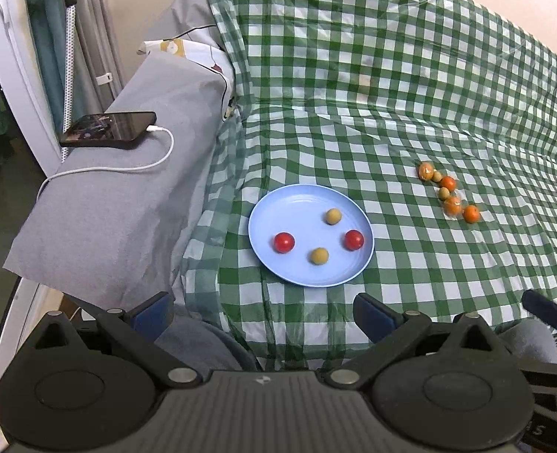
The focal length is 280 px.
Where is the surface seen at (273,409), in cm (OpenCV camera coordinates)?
(-0.1, 3.8, 4.9)

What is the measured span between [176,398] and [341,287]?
0.364 metres

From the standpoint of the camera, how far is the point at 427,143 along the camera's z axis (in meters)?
0.640

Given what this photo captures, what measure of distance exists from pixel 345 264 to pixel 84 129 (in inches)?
18.11

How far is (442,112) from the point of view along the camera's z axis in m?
0.697

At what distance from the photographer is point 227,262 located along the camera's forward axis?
405mm

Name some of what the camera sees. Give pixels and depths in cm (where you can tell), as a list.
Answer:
- white cable (124,169)
- grey armrest (117,210): 27.8 cm
- black phone (110,130): 32.3 cm

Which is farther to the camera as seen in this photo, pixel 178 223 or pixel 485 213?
pixel 485 213

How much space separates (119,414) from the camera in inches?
1.56

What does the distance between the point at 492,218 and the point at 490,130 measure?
43.5cm

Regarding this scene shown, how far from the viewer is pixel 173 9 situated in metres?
0.511

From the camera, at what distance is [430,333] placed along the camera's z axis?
0.081 meters

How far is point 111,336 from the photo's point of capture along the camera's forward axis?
7.0cm

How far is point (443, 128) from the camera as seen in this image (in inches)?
26.51

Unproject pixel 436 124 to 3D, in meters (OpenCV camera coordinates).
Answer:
(0.477, -0.304, 0.693)

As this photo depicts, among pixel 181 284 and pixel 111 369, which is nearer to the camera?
pixel 111 369

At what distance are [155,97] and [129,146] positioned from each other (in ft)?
0.473

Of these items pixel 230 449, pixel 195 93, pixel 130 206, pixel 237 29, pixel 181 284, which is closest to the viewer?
pixel 230 449
